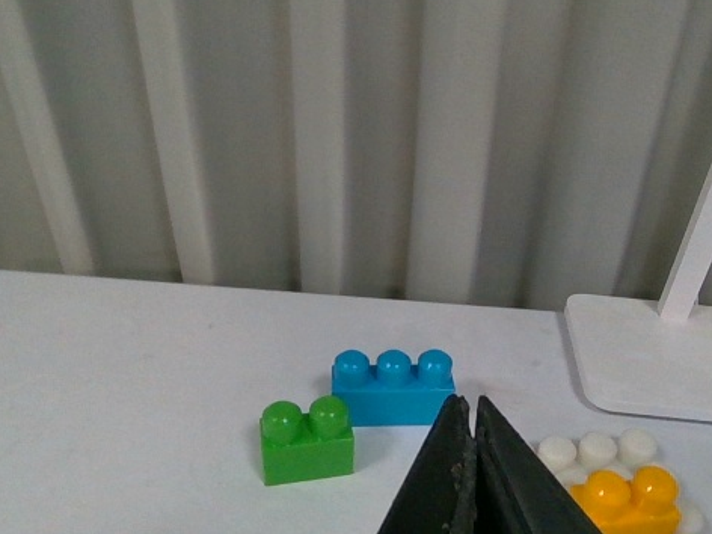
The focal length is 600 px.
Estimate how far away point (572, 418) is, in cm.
51.8
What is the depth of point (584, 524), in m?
0.07
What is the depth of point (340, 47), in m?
0.55
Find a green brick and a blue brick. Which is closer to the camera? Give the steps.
Green brick: pixel (308, 445), depth ≈ 41.7 cm
Blue brick: pixel (392, 391), depth ≈ 46.9 cm
Depths: 41.7 < 46.9
Closer: green brick
